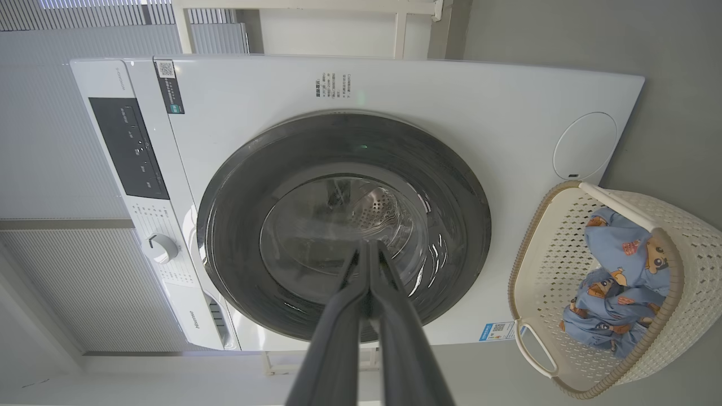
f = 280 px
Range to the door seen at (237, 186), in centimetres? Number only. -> 37.2
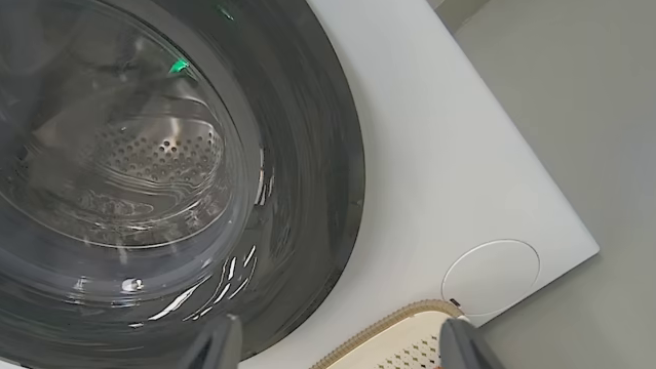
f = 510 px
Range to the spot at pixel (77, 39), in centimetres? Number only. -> 39.7
